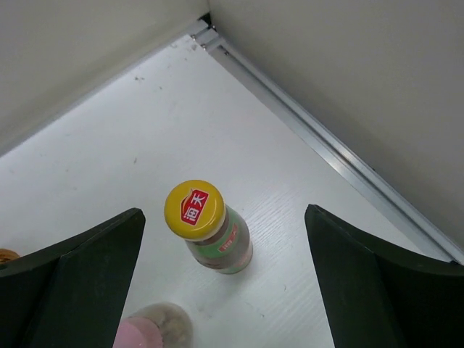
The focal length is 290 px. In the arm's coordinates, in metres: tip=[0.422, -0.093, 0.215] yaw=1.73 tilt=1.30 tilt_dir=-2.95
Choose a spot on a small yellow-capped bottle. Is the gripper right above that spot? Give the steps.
Small yellow-capped bottle: at (210, 229)
Going straight down, the gripper lands at: (228, 221)
Offset right in the picture ≈ -0.007 m
Offset up in the picture ≈ -0.008 m
Picture right, in the arm's axes = (cos(yaw), sin(yaw)) = (cos(1.73), sin(1.73)) = (-0.159, 0.987)
Picture up, in the arm's axes = (-sin(yaw), cos(yaw)) = (-0.987, -0.159)
Move = offset right × picture right + offset up × picture up = -0.007 × (-0.159, 0.987) + (-0.008) × (-0.987, -0.159) = (0.009, -0.006) m
New position = tip + move = (0.422, -0.093) + (0.009, -0.006) = (0.431, -0.099) m
Distance to move = √(0.009² + (-0.006)²) = 0.011 m
Lined up (within 0.02 m)? 0.011 < 0.02, so yes
